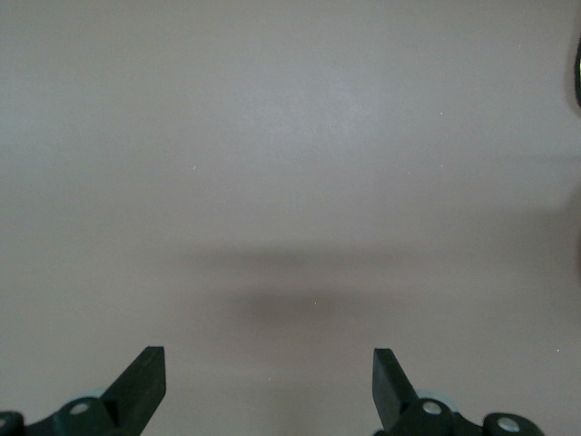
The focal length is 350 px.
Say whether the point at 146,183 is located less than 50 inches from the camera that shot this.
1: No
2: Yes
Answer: 2
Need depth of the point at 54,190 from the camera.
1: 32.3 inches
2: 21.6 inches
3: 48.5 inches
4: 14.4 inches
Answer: 2
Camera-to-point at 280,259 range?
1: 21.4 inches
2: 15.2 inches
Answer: 1
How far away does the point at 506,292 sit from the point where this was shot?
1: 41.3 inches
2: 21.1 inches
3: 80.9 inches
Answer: 2
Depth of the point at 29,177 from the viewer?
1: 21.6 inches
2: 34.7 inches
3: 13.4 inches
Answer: 1
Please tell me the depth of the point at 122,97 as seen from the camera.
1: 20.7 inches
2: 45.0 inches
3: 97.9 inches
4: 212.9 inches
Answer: 1
